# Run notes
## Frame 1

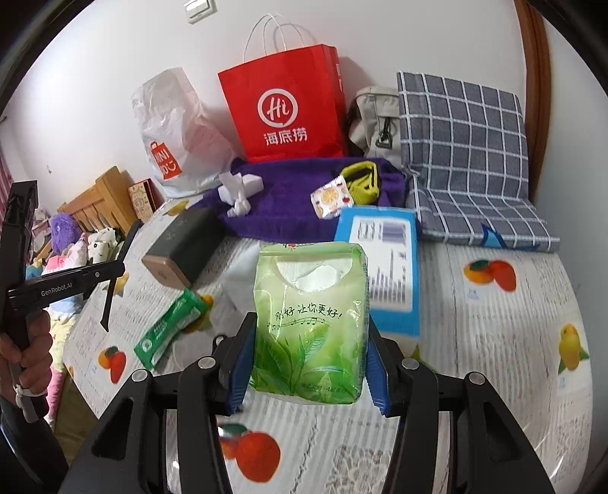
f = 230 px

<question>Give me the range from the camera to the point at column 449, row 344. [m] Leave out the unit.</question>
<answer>0.193</answer>
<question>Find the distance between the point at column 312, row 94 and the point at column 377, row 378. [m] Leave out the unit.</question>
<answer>0.451</answer>
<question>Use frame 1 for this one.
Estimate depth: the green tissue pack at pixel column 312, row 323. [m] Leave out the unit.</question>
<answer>0.096</answer>
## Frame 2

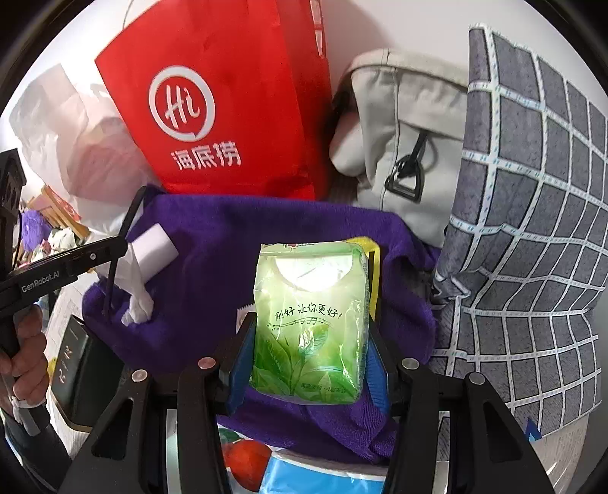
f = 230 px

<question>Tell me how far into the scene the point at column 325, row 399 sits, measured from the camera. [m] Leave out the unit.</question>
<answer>0.090</answer>
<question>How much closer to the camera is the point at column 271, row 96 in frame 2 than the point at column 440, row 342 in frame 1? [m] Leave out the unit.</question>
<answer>0.048</answer>
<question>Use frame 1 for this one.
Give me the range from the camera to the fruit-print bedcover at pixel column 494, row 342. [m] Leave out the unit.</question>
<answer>0.177</answer>
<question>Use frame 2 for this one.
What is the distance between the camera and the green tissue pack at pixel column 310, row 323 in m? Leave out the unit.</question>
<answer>0.098</answer>
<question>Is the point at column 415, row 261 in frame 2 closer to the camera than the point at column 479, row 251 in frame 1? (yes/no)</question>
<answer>Yes</answer>
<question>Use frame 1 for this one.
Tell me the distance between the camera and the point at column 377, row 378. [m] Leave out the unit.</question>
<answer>0.074</answer>
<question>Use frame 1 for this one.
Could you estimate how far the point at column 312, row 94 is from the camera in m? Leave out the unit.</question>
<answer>0.359</answer>
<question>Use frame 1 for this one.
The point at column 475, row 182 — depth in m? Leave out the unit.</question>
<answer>0.322</answer>
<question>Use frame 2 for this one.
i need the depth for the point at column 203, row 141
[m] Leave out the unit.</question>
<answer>0.195</answer>
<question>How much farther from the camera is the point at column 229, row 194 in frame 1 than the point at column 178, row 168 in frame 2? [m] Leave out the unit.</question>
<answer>0.177</answer>
